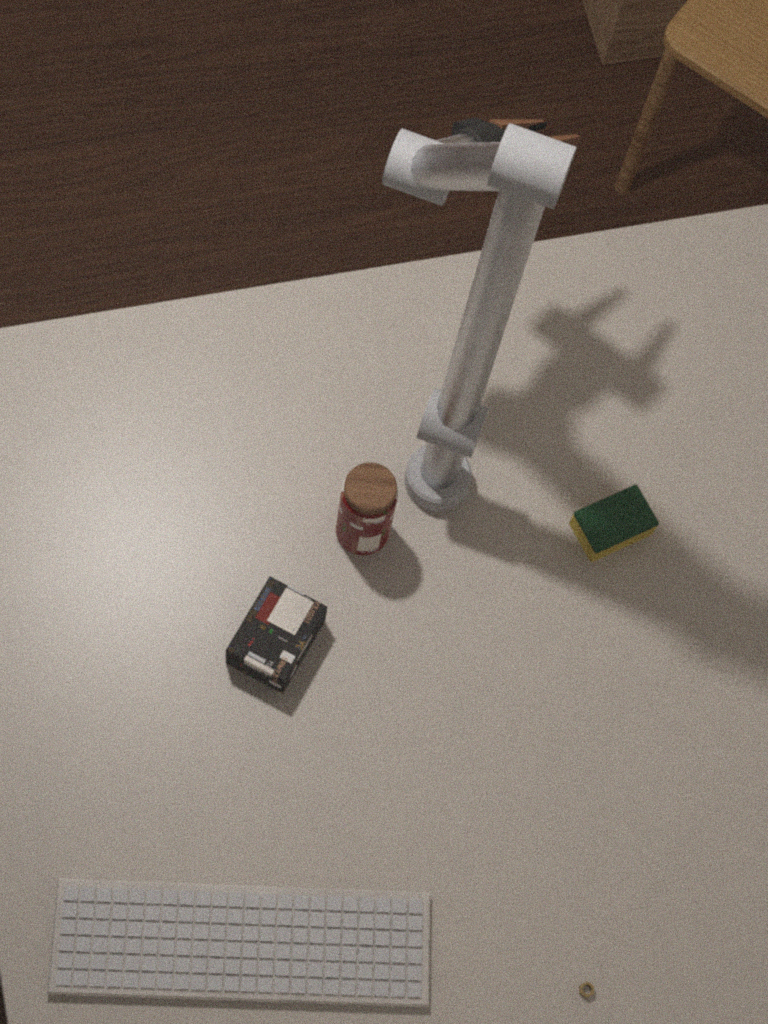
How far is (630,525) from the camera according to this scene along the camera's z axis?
2301 mm

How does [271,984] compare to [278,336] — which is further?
[278,336]

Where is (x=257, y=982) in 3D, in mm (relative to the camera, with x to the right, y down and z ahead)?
(-145, 538, 2081)

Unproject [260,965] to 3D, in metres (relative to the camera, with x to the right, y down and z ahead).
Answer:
(-0.141, 0.519, 2.086)

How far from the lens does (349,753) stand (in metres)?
2.203

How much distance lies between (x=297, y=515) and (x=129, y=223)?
1181mm

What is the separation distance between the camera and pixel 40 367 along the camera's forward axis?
236.0 centimetres

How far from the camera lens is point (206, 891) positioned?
2.115 metres

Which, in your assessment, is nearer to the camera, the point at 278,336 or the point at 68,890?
the point at 68,890

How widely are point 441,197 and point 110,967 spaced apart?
94.2 cm

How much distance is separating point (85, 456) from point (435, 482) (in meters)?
0.447

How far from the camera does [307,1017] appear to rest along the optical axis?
2.085 meters

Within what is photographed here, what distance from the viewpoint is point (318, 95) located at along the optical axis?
3442mm

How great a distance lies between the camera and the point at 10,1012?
6.762 ft

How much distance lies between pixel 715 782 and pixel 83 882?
2.522ft

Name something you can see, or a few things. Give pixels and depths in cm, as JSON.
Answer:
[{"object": "box", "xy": [276, 635], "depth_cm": 219.0}, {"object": "keyboard", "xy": [240, 943], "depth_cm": 209.3}]

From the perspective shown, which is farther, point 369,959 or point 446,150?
point 369,959

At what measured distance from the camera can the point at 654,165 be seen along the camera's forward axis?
344.4cm
